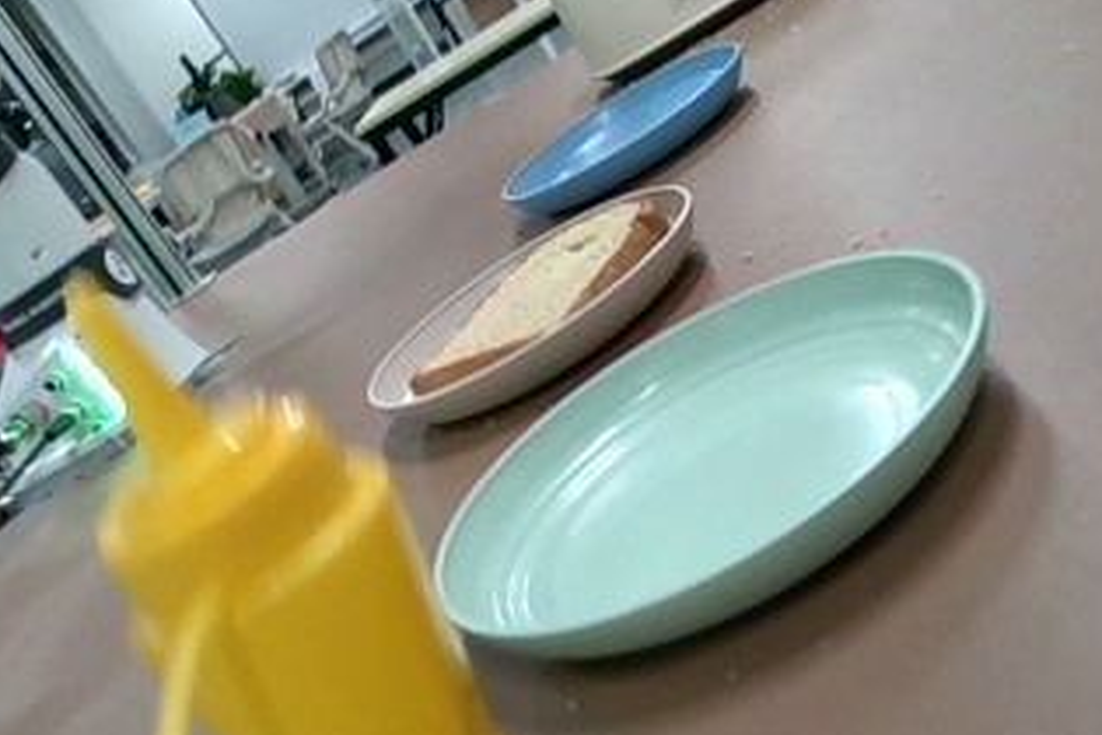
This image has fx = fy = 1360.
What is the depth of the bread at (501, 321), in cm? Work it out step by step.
True size ≈ 15.9 cm
Opposite edges: (414, 390), (652, 205)
Size in pixels = sqrt((652 - 414)^2 + (390 - 205)^2) = 301 px
Depth = focal length * true size / size in pixels = 1360 * 15.9 / 301 = 71.8 cm
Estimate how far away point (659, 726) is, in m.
0.36
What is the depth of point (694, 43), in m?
1.25
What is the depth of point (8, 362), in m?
1.20
